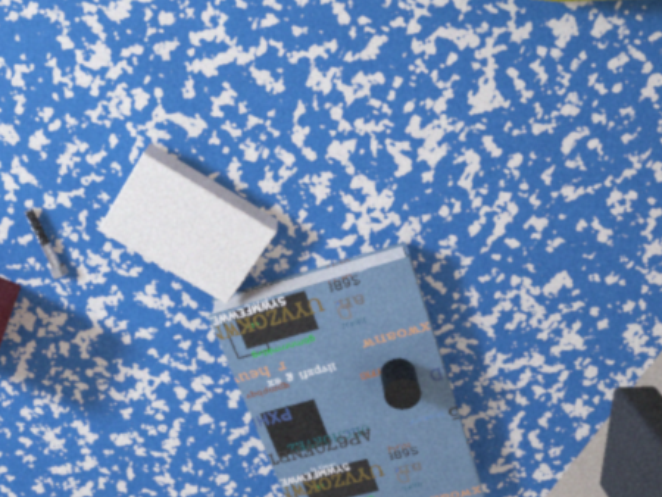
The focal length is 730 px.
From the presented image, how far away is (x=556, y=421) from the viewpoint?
0.49 m

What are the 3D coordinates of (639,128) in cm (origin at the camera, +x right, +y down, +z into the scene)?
(16.8, -6.6, 41.7)

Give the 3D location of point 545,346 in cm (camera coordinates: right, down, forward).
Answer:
(13.1, 6.0, 47.2)

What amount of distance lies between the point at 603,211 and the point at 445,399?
145mm

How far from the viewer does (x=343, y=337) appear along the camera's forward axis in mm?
439

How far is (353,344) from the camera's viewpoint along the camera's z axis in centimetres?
44.2

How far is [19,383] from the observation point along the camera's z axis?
47.0 cm

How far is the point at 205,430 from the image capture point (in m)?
0.49

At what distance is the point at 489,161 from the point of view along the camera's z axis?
421 mm

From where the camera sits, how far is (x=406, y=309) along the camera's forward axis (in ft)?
1.42

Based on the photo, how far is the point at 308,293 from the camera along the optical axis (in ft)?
1.40

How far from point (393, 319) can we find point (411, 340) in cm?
1.8
